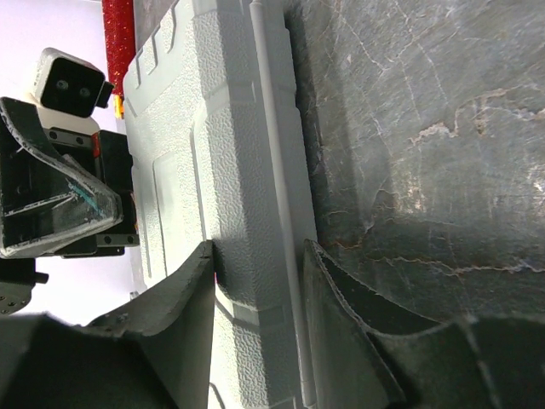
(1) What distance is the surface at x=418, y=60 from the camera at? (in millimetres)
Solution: Approximately 112 millimetres.
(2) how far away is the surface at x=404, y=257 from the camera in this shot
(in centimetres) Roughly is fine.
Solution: Approximately 12 centimetres.
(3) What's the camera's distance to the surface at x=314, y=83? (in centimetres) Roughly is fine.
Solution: Approximately 16 centimetres.
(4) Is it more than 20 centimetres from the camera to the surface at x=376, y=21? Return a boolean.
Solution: False
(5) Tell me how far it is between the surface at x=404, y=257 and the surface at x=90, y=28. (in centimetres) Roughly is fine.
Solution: Approximately 97 centimetres.
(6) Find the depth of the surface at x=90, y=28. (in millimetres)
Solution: Approximately 853 millimetres.
